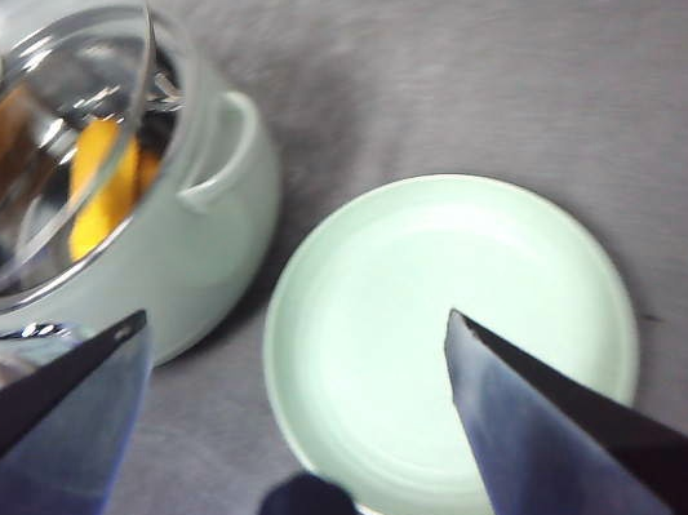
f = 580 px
Question: How far is it from the fingertips to the plate near (427, 245)?
1: 1.087 meters
2: 0.250 meters
3: 0.522 meters
Answer: 2

